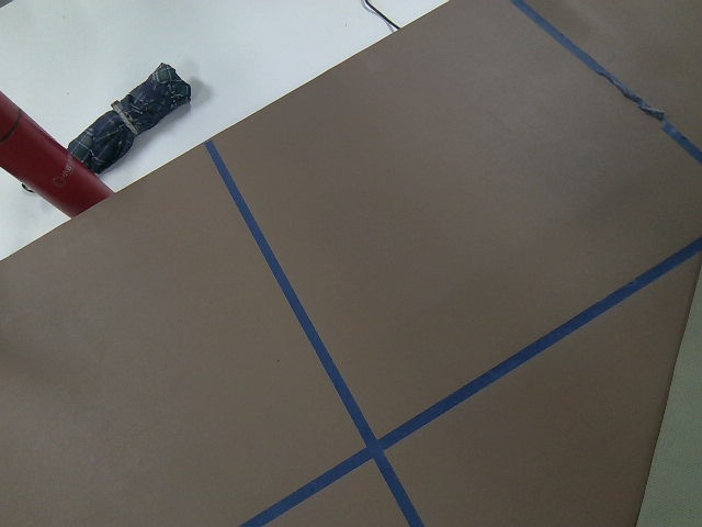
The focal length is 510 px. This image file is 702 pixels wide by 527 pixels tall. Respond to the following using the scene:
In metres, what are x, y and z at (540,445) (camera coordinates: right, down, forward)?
(0.151, 0.143, 0.409)

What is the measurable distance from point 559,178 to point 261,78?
0.48 meters

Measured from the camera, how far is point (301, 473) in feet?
1.43

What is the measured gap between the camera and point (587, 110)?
52.7cm

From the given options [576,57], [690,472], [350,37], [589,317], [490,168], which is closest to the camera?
[690,472]

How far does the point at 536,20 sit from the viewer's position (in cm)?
58.7

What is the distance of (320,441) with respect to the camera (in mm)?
443

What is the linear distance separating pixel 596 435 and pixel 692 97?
354 mm

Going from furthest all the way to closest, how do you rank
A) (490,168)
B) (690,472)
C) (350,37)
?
(350,37) > (490,168) > (690,472)

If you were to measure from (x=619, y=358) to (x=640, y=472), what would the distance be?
89 mm

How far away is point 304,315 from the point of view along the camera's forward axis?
1.620ft

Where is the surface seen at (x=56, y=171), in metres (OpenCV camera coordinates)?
(-0.352, -0.113, 0.607)

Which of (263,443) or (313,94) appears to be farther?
(313,94)

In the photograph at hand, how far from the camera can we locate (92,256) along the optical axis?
0.57 m

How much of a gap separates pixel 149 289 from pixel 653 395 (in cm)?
48.0

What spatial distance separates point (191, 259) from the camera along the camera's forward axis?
0.54m

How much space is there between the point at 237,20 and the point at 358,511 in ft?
2.51

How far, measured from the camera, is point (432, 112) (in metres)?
0.56

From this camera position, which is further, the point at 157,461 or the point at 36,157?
the point at 36,157

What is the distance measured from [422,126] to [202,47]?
1.530 ft

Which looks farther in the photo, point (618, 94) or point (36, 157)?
point (36, 157)

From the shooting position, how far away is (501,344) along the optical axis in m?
0.45

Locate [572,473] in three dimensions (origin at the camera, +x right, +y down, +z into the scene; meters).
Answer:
(0.172, 0.162, 0.397)
